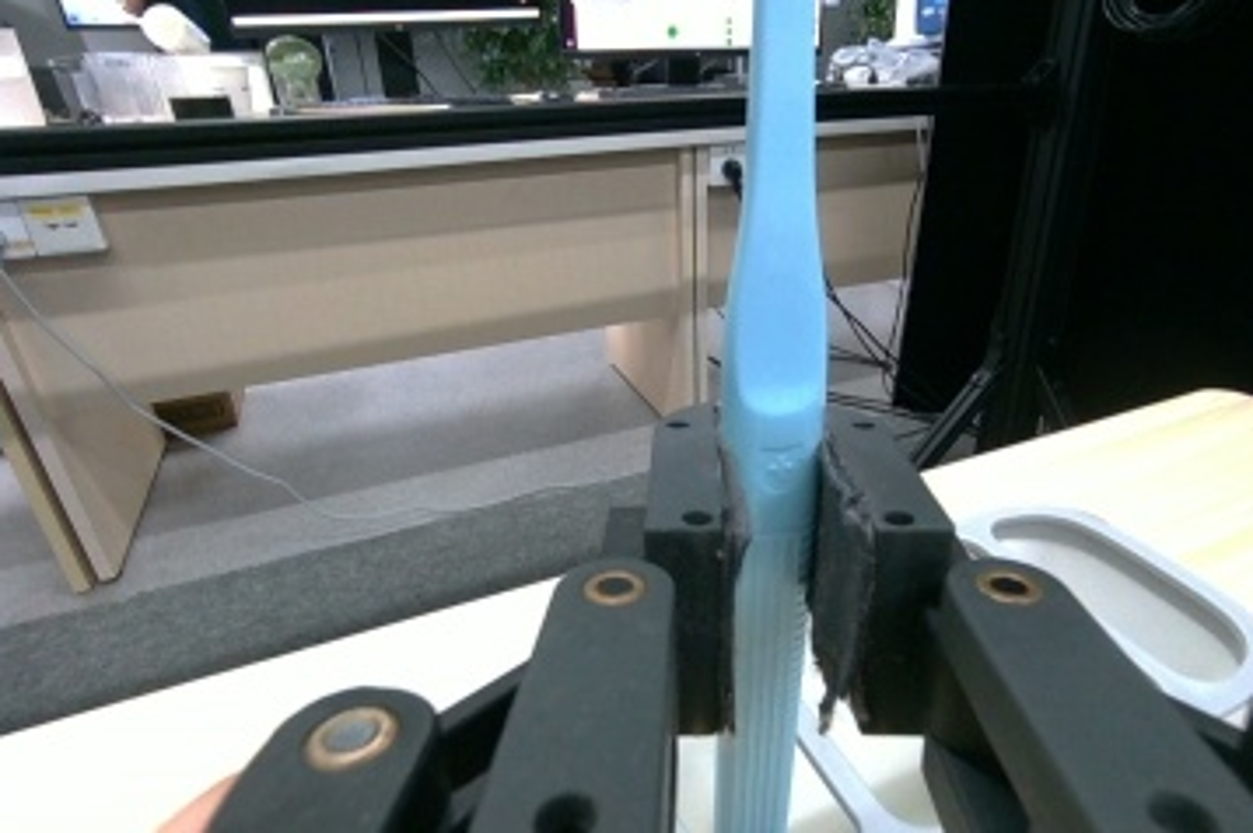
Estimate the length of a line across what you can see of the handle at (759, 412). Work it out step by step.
Physical size: about 1.2 cm
Endpoints: (722, 412), (823, 413)
Apparent size = sqrt((823 - 722)^2 + (413 - 412)^2) = 101 px
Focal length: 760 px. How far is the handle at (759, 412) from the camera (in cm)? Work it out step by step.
Distance from the camera = focal length * physical size / apparent size = 760 * 1.2 / 101 = 9.0 cm
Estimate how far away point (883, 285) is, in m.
1.803
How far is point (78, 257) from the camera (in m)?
1.122
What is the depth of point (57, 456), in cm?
120.5
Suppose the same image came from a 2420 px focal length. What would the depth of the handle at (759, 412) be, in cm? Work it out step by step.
Distance from the camera = focal length * physical size / apparent size = 2420 * 1.2 / 101 = 28.8 cm
